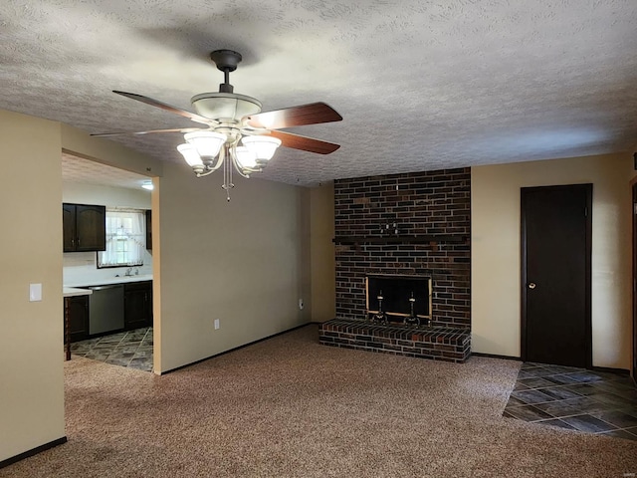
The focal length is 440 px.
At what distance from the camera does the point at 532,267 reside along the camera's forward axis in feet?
16.4

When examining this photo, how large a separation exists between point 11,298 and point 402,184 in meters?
4.40

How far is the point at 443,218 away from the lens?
219 inches

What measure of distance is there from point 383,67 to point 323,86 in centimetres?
39

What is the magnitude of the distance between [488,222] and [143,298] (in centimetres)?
520

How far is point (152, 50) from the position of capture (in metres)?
1.96

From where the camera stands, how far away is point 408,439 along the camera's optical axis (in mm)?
3076

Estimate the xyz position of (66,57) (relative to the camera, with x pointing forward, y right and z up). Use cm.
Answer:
(202, -116, 83)

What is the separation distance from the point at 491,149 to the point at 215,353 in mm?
3779

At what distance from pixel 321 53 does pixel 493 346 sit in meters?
4.36

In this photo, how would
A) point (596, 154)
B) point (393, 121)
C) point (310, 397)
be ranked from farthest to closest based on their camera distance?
point (596, 154) → point (310, 397) → point (393, 121)

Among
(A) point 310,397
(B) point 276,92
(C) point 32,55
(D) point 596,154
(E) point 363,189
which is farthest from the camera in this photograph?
(E) point 363,189

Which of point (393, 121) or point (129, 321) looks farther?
point (129, 321)

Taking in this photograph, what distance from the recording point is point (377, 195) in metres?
5.99

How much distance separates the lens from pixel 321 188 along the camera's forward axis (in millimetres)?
7051

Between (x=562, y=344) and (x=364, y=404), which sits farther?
(x=562, y=344)

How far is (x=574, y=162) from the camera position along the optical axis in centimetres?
479

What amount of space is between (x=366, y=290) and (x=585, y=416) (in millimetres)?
3064

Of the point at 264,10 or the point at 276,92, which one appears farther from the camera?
the point at 276,92

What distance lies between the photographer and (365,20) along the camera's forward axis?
171 centimetres

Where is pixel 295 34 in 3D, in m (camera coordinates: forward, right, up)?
(1.82, -0.10, 0.85)

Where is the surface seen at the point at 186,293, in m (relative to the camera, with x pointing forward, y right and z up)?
(4.87, -1.46, -0.60)

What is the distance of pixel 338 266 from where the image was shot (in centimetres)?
632
